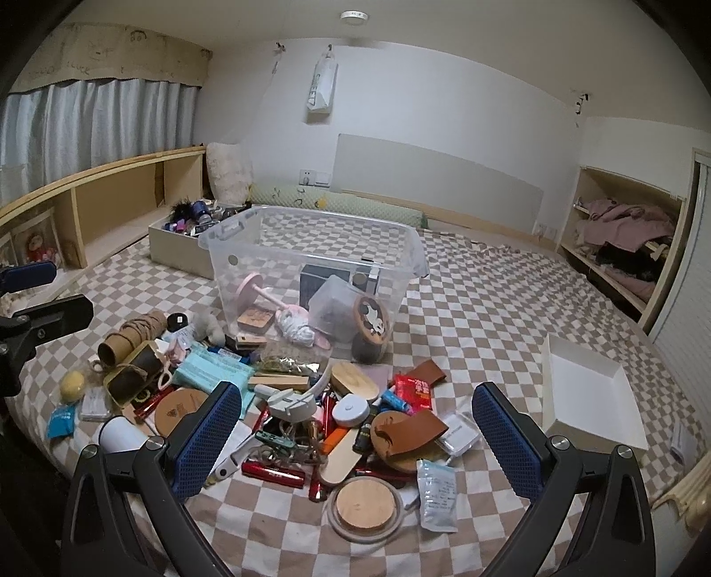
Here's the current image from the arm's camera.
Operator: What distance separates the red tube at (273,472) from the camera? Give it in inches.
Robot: Roughly 10.9 inches.
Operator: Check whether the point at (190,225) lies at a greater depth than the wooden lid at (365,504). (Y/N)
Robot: Y.
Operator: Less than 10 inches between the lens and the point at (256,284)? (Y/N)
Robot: N.
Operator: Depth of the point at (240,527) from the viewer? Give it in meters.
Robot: Roughly 0.206 meters.
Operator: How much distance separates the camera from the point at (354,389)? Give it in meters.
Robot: Roughly 0.397 meters.
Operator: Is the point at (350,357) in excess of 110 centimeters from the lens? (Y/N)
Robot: N.
